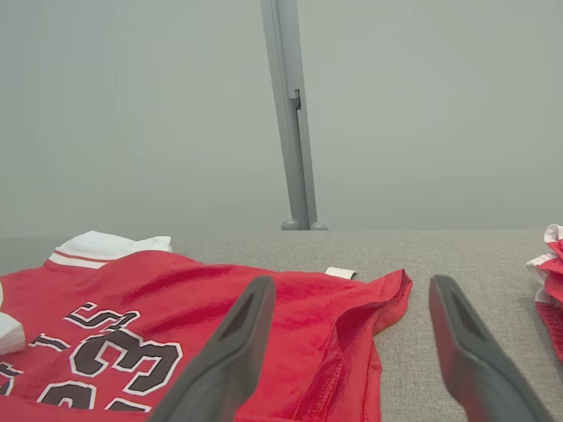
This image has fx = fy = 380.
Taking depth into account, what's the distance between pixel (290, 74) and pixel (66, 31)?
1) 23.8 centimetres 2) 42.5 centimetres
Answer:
2)
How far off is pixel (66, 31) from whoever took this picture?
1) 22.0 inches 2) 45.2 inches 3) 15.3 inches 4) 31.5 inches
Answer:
4)
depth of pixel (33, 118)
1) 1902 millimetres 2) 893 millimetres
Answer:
2)
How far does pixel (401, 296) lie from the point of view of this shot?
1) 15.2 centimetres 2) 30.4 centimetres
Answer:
2)
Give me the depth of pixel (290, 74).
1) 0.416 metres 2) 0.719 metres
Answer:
2)
